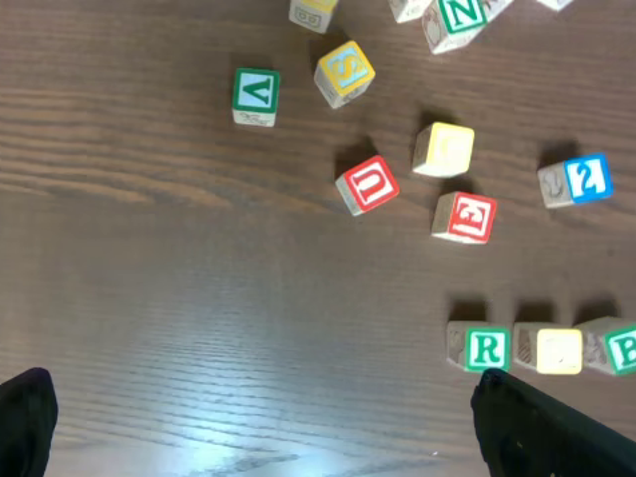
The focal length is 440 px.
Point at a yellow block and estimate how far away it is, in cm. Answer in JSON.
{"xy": [559, 342], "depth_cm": 29.2}
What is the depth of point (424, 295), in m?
0.323
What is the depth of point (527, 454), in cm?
7.3
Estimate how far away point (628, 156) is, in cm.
32.8
